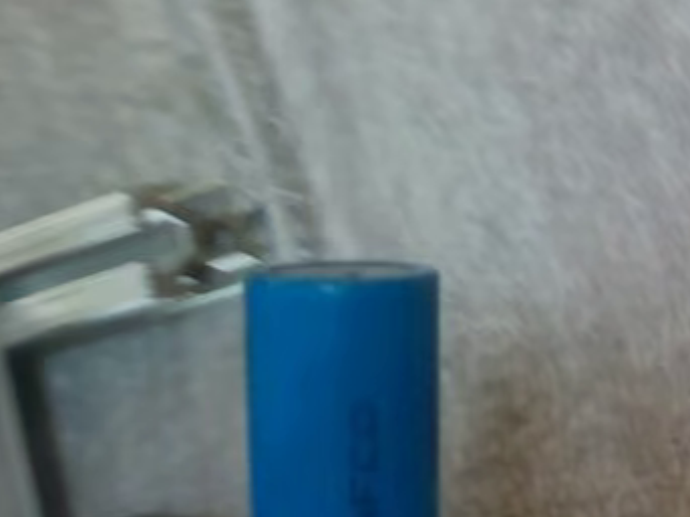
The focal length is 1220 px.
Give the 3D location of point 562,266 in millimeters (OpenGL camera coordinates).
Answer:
(43, -2, -243)

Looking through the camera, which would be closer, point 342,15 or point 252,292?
point 252,292

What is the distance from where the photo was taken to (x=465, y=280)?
0.822 ft

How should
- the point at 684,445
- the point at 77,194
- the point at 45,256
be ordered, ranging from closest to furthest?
the point at 684,445 → the point at 45,256 → the point at 77,194

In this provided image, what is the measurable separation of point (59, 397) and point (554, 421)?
0.117 m

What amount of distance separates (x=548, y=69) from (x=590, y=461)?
77mm

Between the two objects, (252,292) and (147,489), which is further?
(147,489)

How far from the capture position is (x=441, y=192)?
25.3 centimetres

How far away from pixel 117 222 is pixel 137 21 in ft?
0.175

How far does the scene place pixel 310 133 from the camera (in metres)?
0.264

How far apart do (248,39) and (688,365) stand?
0.115 meters

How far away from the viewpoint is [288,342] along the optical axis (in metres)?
0.091

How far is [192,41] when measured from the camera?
10.85 inches

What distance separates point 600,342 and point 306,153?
0.074m

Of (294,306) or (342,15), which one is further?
(342,15)

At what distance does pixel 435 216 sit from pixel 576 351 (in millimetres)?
40

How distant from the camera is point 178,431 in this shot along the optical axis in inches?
10.79

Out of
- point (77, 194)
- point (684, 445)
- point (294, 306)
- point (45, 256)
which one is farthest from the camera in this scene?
point (77, 194)

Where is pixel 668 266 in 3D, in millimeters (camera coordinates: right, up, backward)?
(61, -2, -236)

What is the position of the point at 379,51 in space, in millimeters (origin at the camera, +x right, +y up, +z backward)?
(7, 43, -259)

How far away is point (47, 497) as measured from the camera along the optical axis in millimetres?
280

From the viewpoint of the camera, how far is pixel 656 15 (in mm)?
238

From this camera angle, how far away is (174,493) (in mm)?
274
